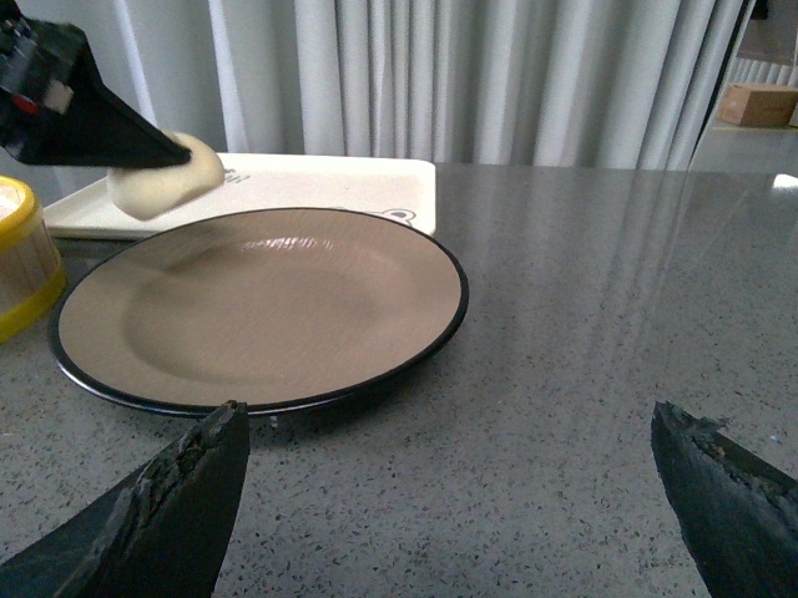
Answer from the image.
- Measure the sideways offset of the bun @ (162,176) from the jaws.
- Around 148 millimetres left.
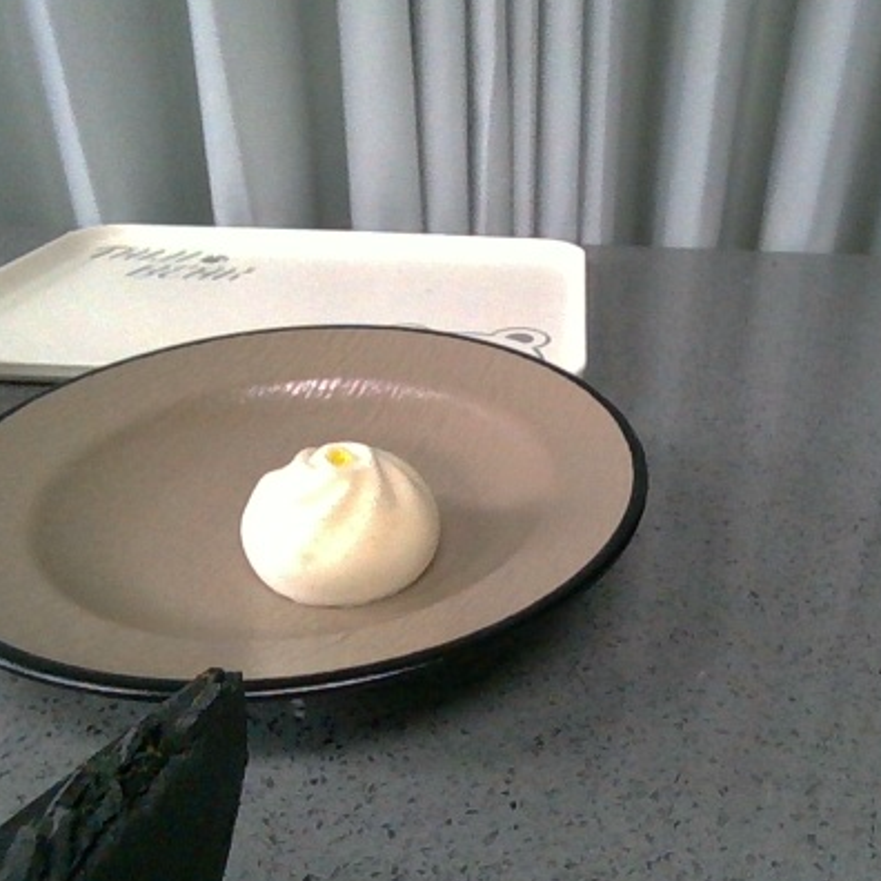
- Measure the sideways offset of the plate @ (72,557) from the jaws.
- Around 144 millimetres left.
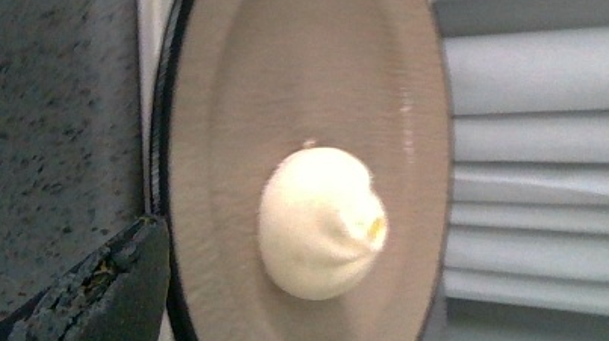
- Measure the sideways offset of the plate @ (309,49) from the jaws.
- Around 27 millimetres left.
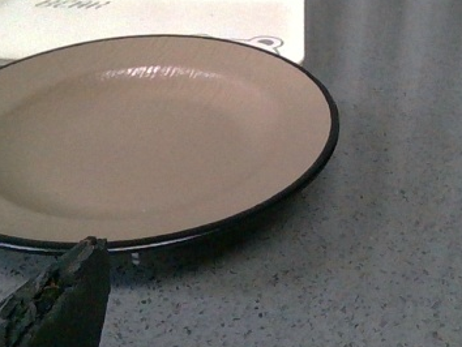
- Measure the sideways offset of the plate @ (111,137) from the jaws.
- Around 104 millimetres left.
